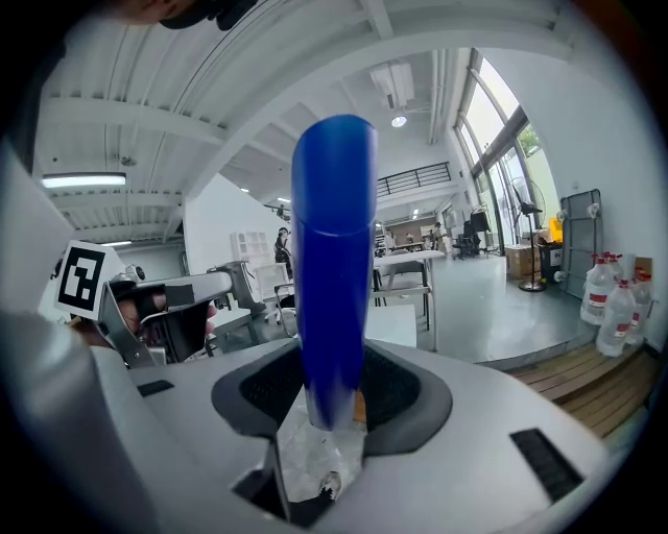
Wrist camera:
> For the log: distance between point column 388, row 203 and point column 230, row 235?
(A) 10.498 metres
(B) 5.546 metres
B
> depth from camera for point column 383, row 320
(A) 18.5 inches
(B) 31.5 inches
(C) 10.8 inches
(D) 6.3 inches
B
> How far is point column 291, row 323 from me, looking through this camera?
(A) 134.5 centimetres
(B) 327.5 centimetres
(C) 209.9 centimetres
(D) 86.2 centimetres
C
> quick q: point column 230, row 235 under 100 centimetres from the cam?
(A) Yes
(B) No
B
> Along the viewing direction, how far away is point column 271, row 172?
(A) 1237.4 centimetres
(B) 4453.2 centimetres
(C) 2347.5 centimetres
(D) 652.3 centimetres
D
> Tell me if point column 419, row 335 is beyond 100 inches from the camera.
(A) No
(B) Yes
A
